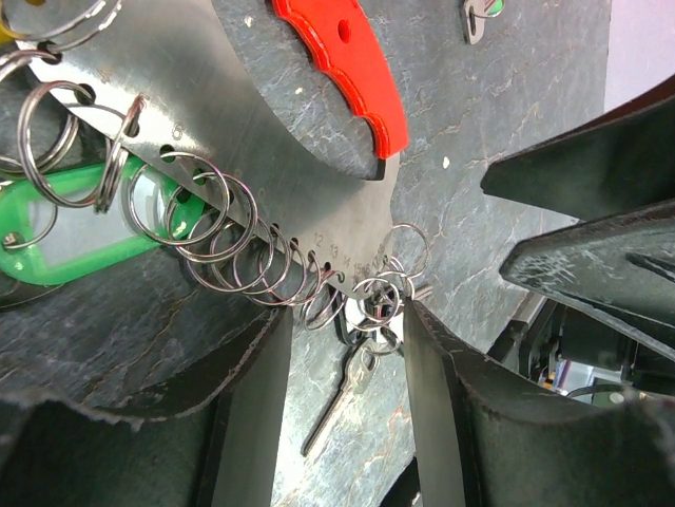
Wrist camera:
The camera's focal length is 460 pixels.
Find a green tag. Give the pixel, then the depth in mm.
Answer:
x=57, y=226, 93 mm
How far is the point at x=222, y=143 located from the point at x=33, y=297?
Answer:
57 mm
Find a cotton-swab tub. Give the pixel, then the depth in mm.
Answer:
I can't tell, because I don't see any cotton-swab tub.
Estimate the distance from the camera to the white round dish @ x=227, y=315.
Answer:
I can't find the white round dish in this picture.
